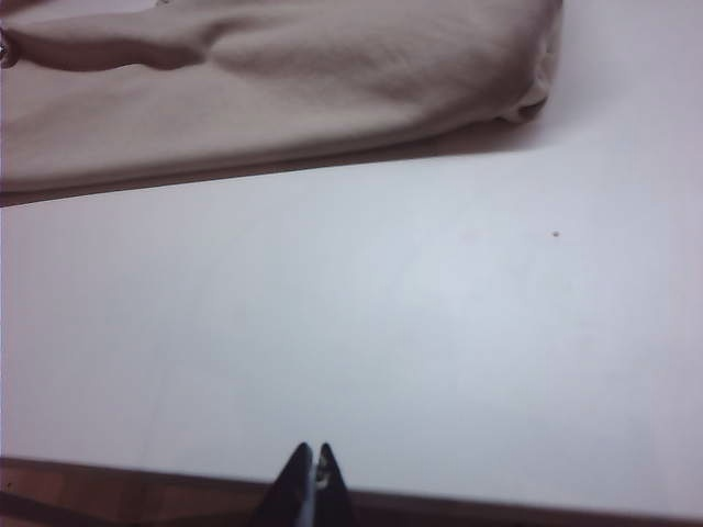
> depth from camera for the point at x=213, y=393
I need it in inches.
8.2
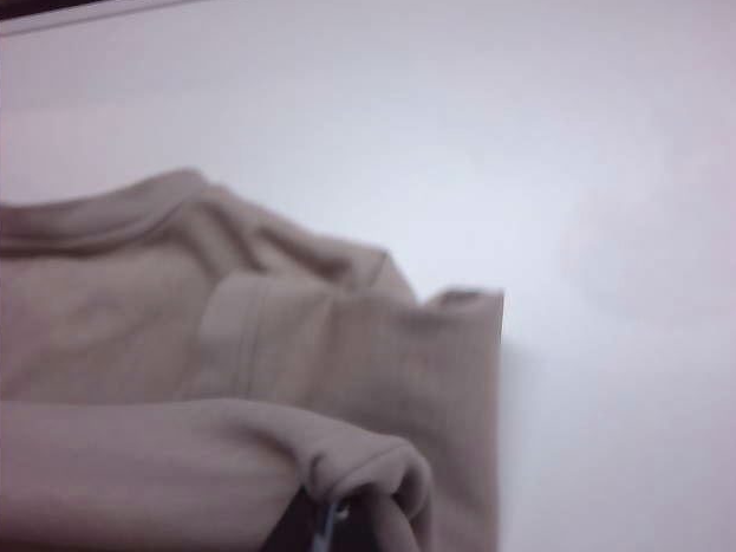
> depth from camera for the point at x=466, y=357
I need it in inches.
8.0
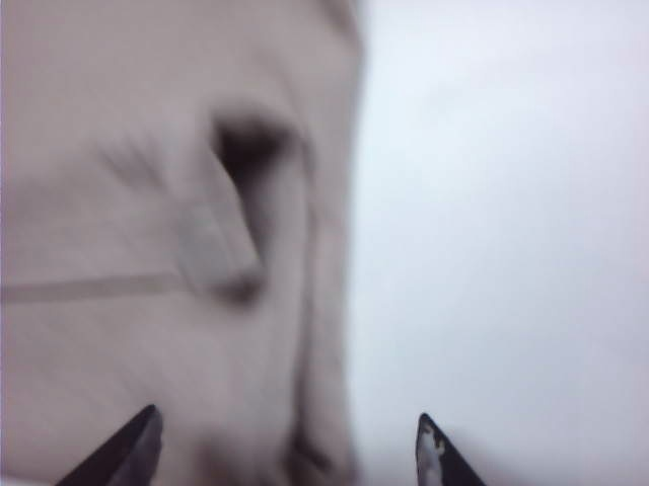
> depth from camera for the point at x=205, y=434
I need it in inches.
5.6
